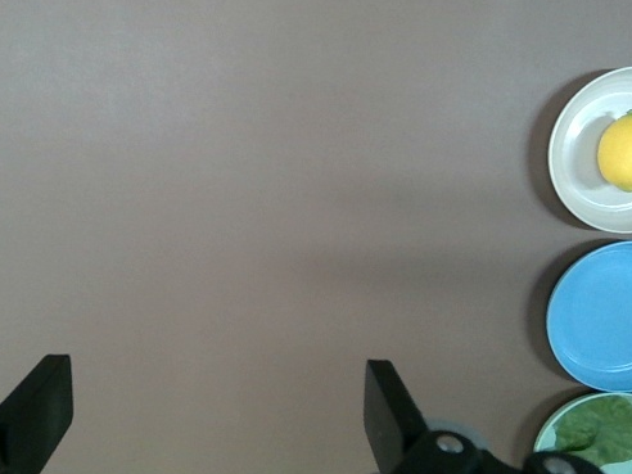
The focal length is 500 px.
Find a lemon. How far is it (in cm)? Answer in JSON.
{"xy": [628, 152], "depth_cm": 55.5}
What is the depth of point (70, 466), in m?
0.685
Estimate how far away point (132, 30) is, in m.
0.604
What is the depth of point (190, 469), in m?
0.681
